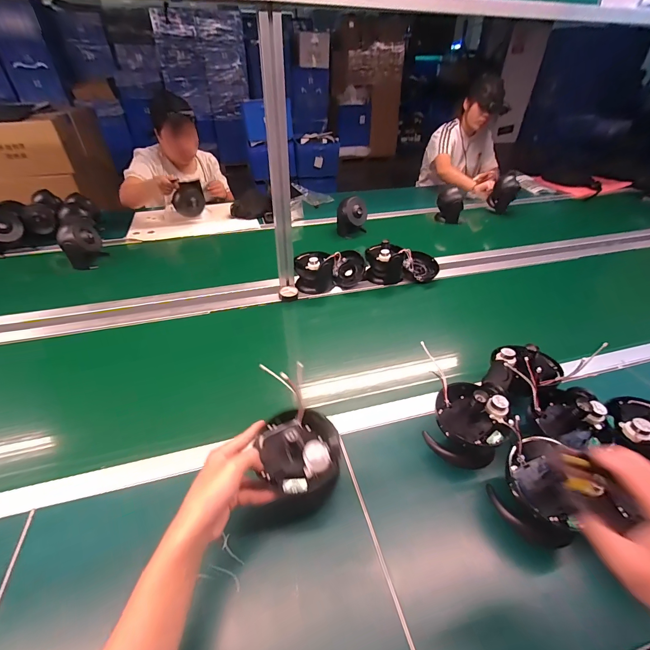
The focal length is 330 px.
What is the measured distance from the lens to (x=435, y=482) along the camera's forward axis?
20.04 inches

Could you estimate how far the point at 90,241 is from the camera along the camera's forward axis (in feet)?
3.371

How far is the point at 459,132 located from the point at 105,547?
6.460 feet

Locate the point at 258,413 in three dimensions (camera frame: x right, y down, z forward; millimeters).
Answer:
(-187, 250, 918)

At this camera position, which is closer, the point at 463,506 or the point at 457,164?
the point at 463,506

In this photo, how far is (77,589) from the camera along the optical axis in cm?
40.4

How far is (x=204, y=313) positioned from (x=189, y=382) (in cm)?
18.2

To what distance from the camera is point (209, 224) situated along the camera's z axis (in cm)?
129.4

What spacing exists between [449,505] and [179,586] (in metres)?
0.362

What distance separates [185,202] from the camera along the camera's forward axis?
1.208 m

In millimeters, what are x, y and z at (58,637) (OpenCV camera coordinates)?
(-308, 361, 376)

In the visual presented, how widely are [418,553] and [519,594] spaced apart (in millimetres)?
124

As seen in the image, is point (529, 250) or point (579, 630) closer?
point (579, 630)

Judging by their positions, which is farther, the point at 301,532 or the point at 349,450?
the point at 349,450

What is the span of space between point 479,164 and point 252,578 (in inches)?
78.66

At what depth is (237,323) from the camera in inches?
36.28

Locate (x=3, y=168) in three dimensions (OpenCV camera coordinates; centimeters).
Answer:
(-184.6, -89.9, 187.1)

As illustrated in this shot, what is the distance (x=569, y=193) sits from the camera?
1.497 m

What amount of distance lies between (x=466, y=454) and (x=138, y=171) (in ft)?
4.976

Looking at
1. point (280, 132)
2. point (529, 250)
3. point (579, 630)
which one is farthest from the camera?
point (529, 250)

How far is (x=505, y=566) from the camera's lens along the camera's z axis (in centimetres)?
42.8

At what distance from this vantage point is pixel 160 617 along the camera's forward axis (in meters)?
0.300

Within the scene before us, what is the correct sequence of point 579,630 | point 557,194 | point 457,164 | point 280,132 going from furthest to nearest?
point 457,164 → point 557,194 → point 280,132 → point 579,630
